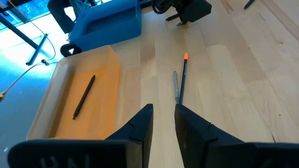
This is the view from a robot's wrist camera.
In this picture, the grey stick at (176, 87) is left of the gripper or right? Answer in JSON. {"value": "right"}
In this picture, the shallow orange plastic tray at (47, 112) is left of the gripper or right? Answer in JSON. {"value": "left"}
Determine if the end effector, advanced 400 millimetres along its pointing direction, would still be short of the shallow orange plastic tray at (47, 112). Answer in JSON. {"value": false}
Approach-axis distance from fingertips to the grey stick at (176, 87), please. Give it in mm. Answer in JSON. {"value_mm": 245}
